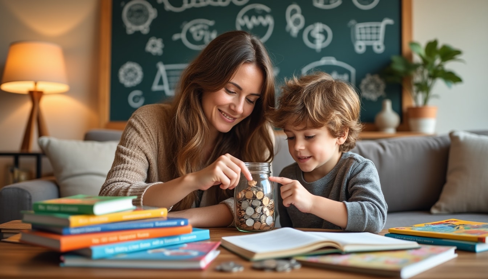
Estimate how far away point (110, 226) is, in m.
0.824
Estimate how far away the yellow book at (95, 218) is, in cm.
81.0
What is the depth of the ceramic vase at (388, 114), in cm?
313.5
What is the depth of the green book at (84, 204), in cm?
81.5
